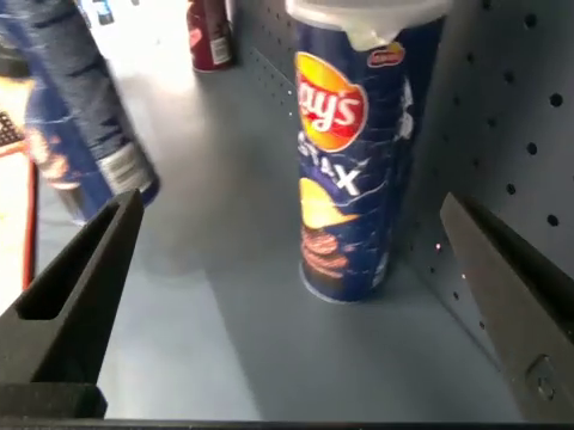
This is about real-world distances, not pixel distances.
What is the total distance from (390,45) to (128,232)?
12.1cm

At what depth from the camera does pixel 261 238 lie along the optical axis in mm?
346

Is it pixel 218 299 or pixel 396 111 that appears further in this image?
pixel 218 299

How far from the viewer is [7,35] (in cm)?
17.9

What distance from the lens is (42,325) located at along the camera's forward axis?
0.072 m

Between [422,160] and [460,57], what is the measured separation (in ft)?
0.236

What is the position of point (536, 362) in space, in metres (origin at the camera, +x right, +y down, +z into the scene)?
(0.051, 0.030, 0.082)

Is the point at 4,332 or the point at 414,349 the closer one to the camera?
the point at 4,332

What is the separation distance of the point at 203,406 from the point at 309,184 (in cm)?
16.0

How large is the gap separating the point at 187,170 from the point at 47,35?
0.235 meters

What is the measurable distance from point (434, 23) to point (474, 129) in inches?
3.12

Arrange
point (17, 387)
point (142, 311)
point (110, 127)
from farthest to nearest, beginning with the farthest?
1. point (142, 311)
2. point (110, 127)
3. point (17, 387)

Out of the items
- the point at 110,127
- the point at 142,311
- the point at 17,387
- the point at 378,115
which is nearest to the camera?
the point at 17,387

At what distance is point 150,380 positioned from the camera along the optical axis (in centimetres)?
26.4

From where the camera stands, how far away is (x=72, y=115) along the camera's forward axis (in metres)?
0.209

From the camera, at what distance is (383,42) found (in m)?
0.153

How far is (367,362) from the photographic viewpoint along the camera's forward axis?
26.9cm

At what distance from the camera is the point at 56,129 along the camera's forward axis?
212 mm

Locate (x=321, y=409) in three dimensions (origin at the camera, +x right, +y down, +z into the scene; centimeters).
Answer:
(2.1, 12.4, 25.0)

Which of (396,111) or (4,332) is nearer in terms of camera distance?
(4,332)

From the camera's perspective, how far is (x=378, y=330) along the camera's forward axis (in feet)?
0.933

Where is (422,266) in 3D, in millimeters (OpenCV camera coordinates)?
(103, 40, 305)

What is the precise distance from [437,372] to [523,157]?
0.150 m
